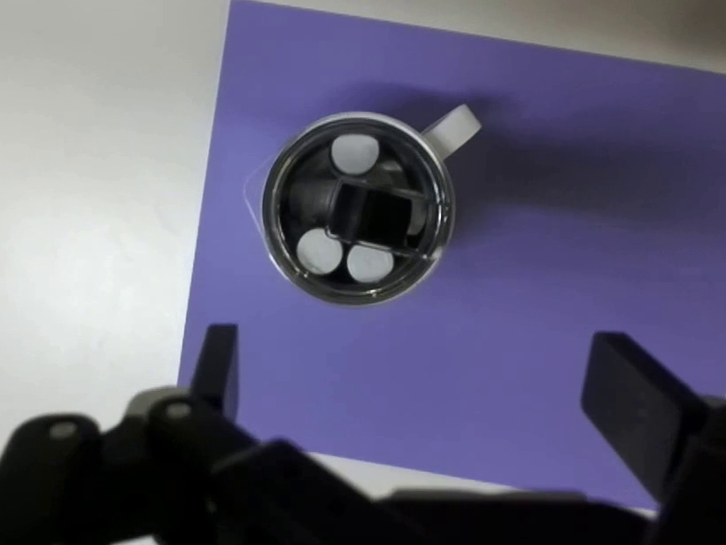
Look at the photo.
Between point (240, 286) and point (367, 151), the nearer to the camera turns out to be point (367, 151).
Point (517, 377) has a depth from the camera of 41.2 cm.
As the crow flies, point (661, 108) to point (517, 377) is 17.6 cm.
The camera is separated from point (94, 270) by 38.6 cm.
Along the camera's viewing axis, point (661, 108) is 39.3 cm out.
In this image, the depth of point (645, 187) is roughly 39.9 cm.
